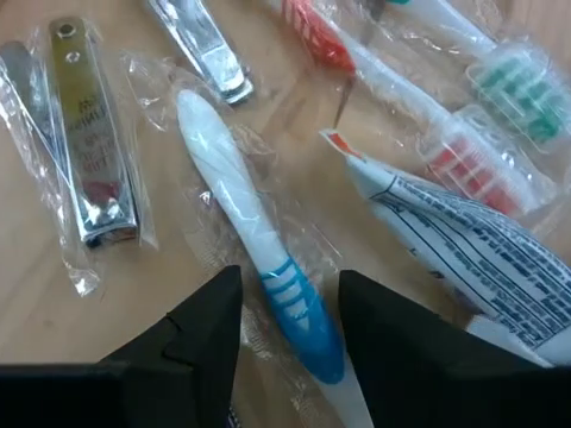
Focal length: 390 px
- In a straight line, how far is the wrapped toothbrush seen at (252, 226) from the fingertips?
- About 0.020 metres from the wrapped toothbrush seen at (252, 226).
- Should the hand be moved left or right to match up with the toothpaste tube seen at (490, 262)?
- The toothpaste tube seen at (490, 262)? right.
